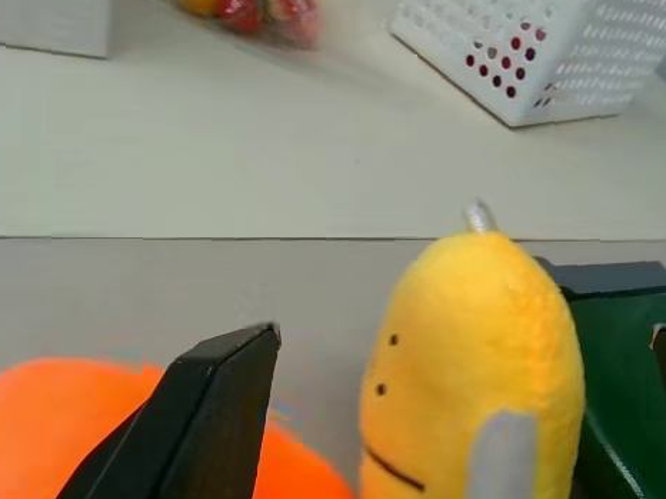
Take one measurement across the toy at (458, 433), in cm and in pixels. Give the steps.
Actual span ≈ 4.9 cm
Edge pixels: (362, 433), (578, 433)
Apparent span = 578 - 362 = 216 px
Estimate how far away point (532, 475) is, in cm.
10.3
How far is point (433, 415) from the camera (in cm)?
11.5
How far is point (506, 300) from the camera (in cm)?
11.1
